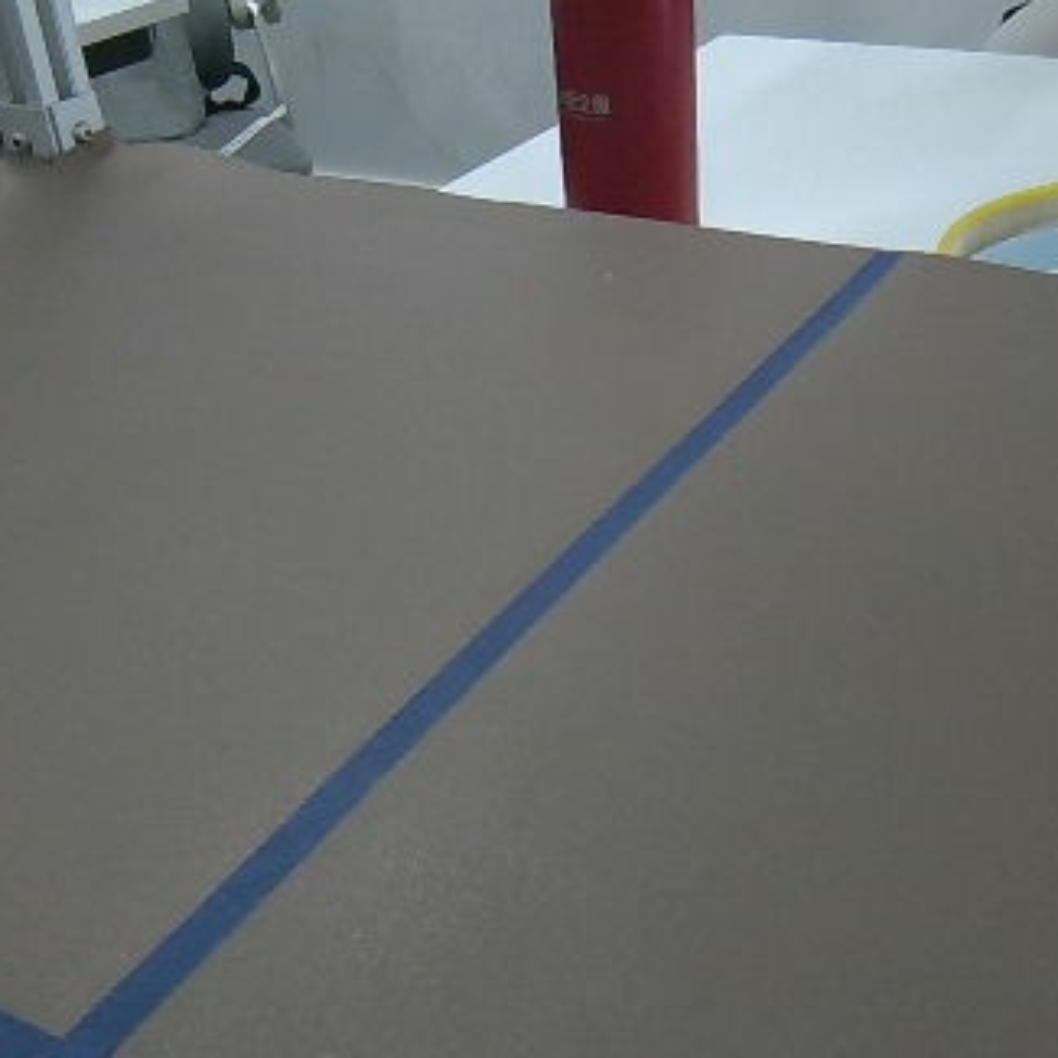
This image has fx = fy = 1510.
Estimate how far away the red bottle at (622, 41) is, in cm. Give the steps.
Actual size ≈ 6.1 cm
Endpoints: (556, 44), (696, 39)
Size in the image = √((696 − 556)² + (44 − 39)²) = 140 px
Depth = focal length × actual size / size in the image = 1510 × 6.1 / 140 = 65.8 cm
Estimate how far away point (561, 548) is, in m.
0.387
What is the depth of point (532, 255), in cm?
55.8
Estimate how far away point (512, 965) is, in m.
0.269
